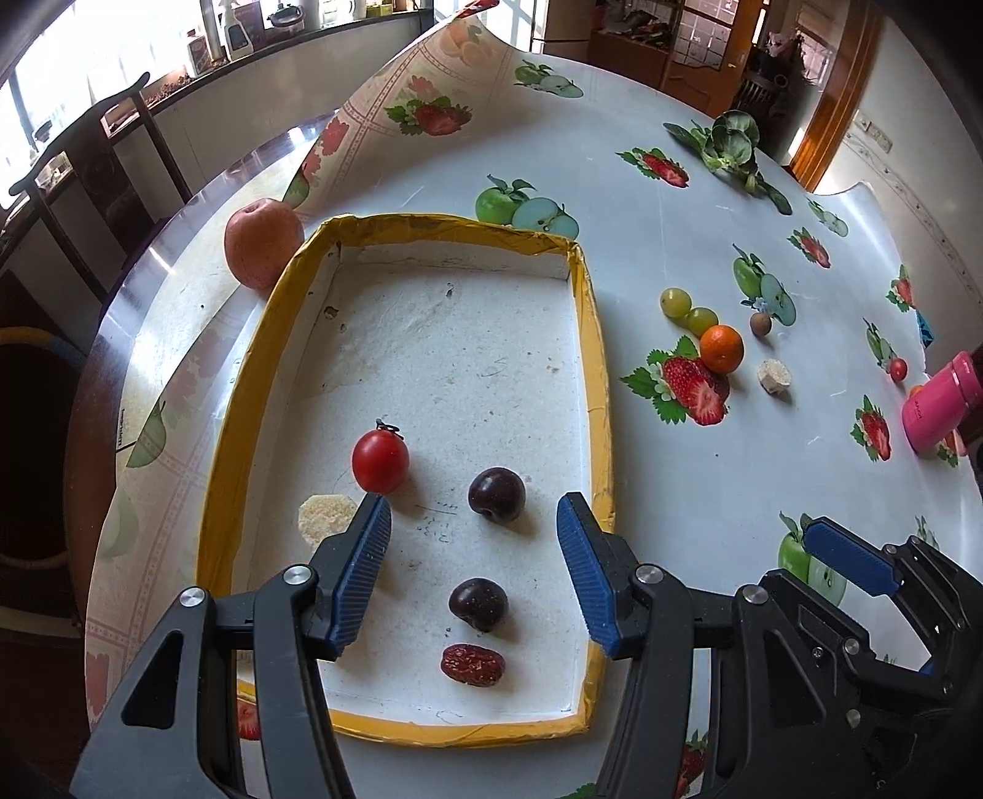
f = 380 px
Find which of the tray and the red cherry tomato near column 380, row 456 lies farther from the camera.
the tray
Estimate how far from the lens the apple-like fruit near column 264, row 234 is.
23.1 cm
how wide is the red cherry tomato near column 380, row 456, more than 5.9 cm? Reply YES or NO.
NO
Estimate depth: the small brown round fruit near column 759, row 320.
25.4 cm
Measure how far the small brown round fruit near column 759, row 320 and the tray near column 462, row 331 are from each other.
25.8 cm
